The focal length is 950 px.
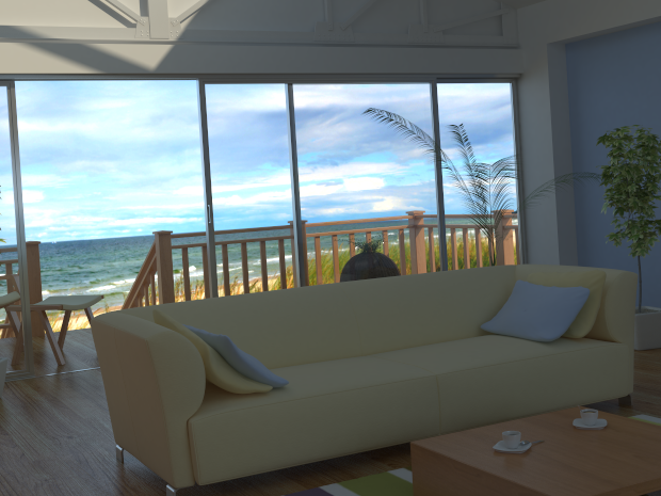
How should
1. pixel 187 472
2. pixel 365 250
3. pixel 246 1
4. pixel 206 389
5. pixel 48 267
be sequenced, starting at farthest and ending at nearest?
1. pixel 48 267
2. pixel 365 250
3. pixel 246 1
4. pixel 206 389
5. pixel 187 472

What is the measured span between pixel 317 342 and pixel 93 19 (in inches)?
127

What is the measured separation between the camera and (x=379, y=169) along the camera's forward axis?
7464mm

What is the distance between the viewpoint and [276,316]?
14.3 ft

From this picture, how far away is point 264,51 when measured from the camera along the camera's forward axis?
6.89 metres

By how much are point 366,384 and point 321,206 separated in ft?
11.5

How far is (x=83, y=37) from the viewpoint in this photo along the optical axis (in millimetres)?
6313

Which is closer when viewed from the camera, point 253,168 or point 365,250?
point 253,168

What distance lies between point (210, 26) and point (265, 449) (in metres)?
4.03

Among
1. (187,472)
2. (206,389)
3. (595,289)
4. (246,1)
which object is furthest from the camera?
(246,1)

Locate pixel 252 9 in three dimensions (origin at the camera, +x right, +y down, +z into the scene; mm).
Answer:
(-582, -1775, 6944)

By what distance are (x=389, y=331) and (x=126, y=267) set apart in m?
9.07

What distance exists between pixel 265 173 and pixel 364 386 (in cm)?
343

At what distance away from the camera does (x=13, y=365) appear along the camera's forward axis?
20.5 feet

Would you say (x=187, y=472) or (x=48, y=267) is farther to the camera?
(x=48, y=267)

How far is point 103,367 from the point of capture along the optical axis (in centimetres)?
410

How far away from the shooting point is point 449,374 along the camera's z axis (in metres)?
4.00

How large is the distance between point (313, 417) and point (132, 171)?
9.93 meters

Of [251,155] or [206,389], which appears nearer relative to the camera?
[206,389]

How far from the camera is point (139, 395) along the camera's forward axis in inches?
144

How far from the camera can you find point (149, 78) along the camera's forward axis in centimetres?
654

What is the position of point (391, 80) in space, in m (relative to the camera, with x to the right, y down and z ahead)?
(0.49, -1.33, 7.49)

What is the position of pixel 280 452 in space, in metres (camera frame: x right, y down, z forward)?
(-0.19, 0.78, 3.62)
